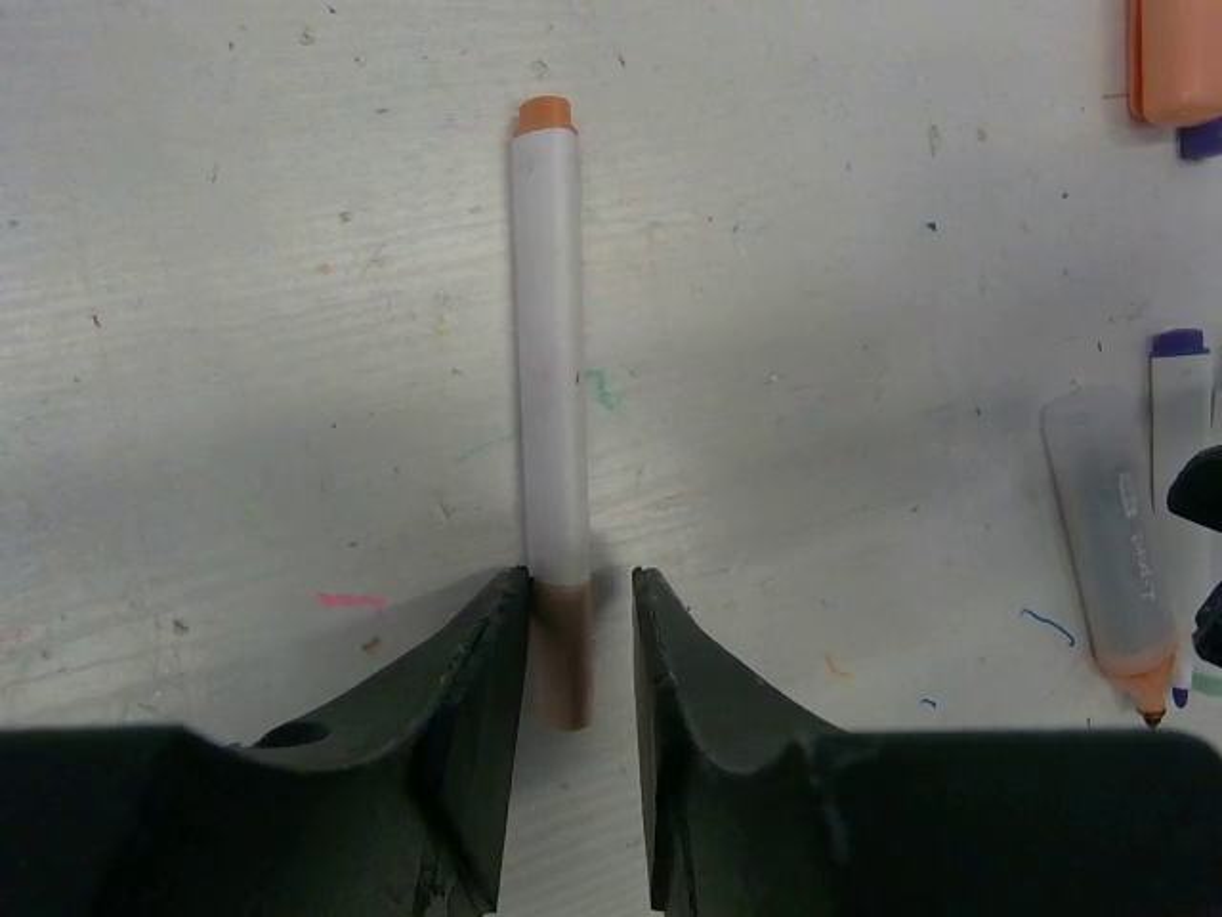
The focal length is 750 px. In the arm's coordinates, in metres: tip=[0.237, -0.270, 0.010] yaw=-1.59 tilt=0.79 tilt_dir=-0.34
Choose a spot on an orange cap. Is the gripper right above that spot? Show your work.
Orange cap: at (541, 113)
Going straight down, the gripper lands at: (576, 582)
Offset right in the picture: about -0.008 m
Offset up in the picture: about 0.090 m
Picture right, in the arm's axes = (cos(yaw), sin(yaw)) = (cos(-1.59), sin(-1.59)) = (-0.019, -1.000)
Picture up, in the arm's axes = (-sin(yaw), cos(yaw)) = (1.000, -0.019)
Move = offset right * picture right + offset up * picture up = -0.008 * (-0.019, -1.000) + 0.090 * (1.000, -0.019) = (0.090, 0.006) m
Target = tip + move = (0.237, -0.270) + (0.090, 0.006) = (0.327, -0.264) m
Length of the move = sqrt(0.090^2 + 0.006^2) = 0.090 m
Lined up (within 0.02 m)? 0.090 >= 0.02, so no
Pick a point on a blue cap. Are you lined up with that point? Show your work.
Blue cap: at (1180, 342)
Going straight down, the gripper lands at: (576, 582)
Offset right in the picture: about 0.174 m
Offset up in the picture: about 0.053 m
Picture right, in the arm's axes = (cos(yaw), sin(yaw)) = (cos(-1.59), sin(-1.59)) = (-0.019, -1.000)
Picture up, in the arm's axes = (-sin(yaw), cos(yaw)) = (1.000, -0.019)
Move = offset right * picture right + offset up * picture up = 0.174 * (-0.019, -1.000) + 0.053 * (1.000, -0.019) = (0.050, -0.175) m
Target = tip + move = (0.237, -0.270) + (0.050, -0.175) = (0.287, -0.445) m
Length of the move = sqrt(0.050^2 + (-0.175)^2) = 0.182 m
Lined up (within 0.02 m)? 0.182 >= 0.02, so no
